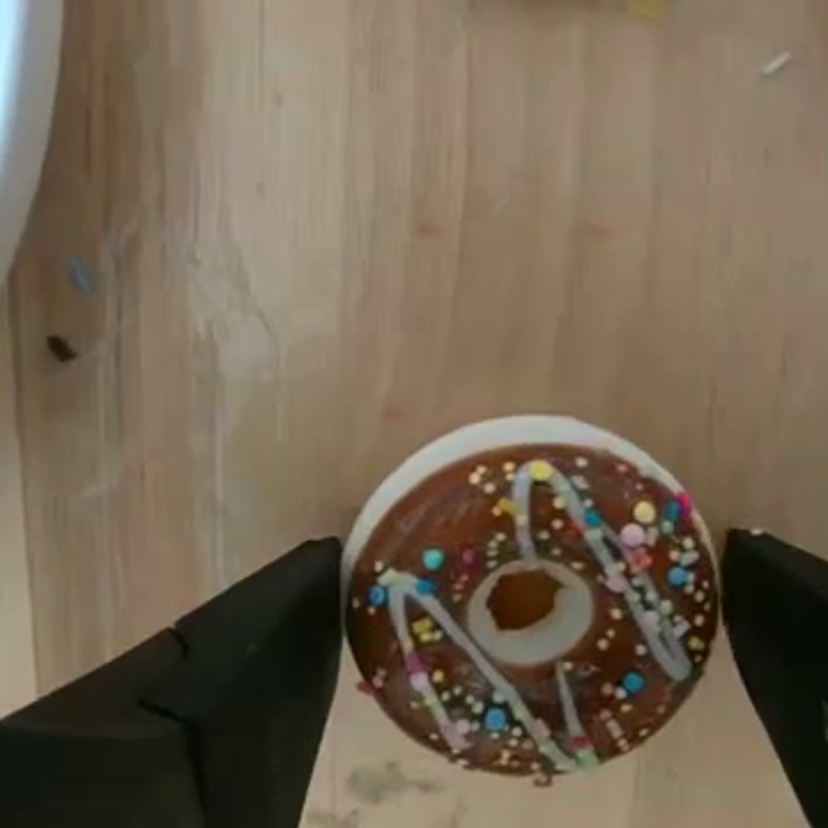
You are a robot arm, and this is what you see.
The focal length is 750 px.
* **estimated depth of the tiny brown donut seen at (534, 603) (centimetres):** 10
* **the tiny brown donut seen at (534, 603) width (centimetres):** 5
